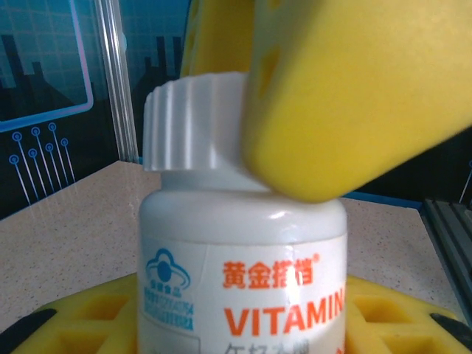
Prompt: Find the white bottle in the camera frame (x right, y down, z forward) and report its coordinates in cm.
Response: 0.1, 1.4, 4.7

